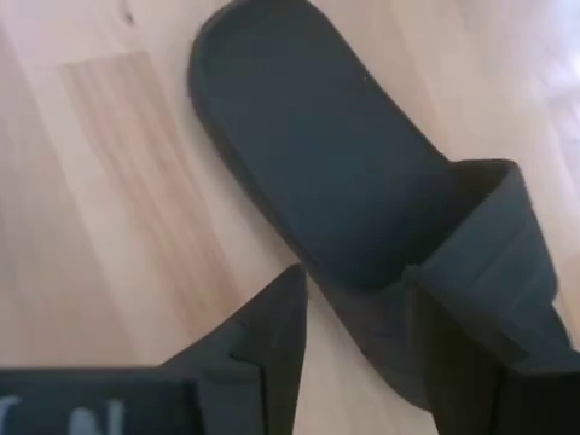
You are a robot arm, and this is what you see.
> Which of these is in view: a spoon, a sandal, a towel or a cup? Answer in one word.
Sandal
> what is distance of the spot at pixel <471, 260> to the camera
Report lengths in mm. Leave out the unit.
146
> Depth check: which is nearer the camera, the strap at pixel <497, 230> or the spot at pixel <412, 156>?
strap at pixel <497, 230>
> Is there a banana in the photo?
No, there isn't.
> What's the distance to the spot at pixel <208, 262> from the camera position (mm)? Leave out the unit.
177
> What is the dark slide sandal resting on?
The sandal is resting on a light wooden surface.
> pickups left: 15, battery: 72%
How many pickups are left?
There are 15 pickups left.
